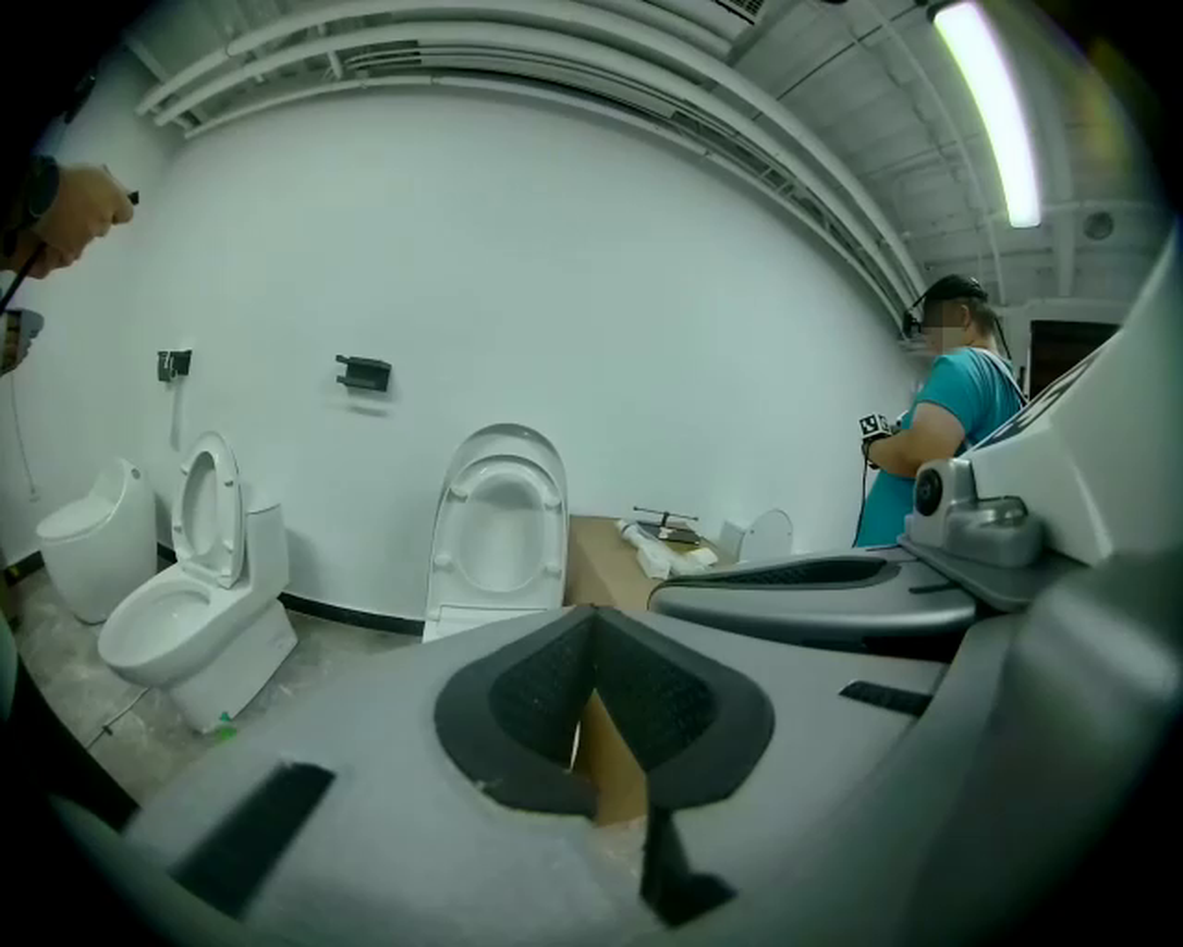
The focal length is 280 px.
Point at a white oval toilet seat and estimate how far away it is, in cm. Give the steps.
Position in the image: (498, 518)
Edge pixels: (437, 532), (564, 532)
Apparent span = 564 - 437 = 127 px
Real span: about 34.6 cm
Distance from the camera = focal length * real span / apparent span = 280 * 34.6 / 127 = 76.3 cm
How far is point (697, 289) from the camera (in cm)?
107.7
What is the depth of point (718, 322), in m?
1.13
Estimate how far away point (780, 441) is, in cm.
134.6
